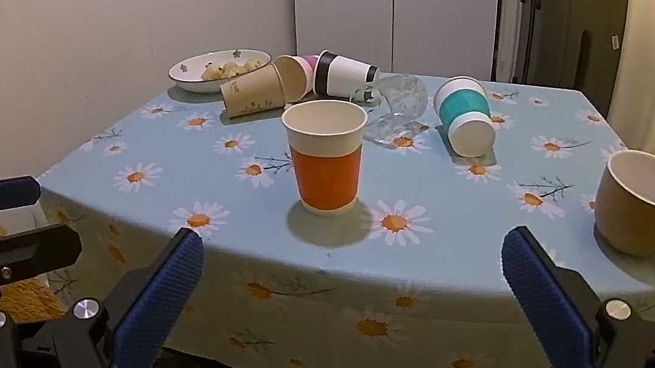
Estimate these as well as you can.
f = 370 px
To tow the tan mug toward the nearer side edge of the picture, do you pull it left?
no

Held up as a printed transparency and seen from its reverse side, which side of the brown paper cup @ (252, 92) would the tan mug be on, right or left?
left

